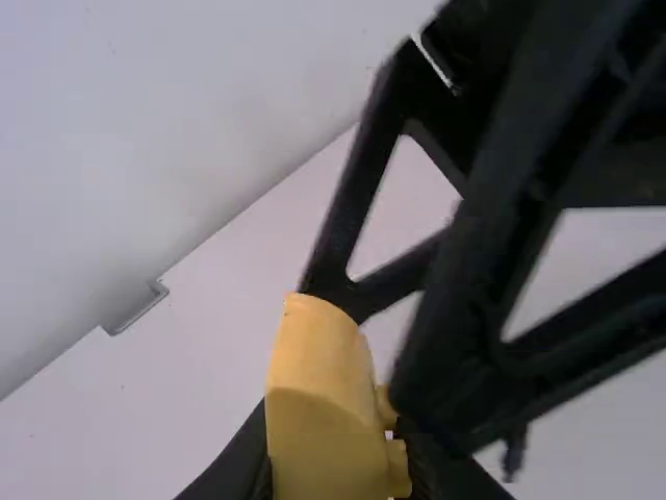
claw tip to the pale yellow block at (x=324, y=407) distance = 0.034 m
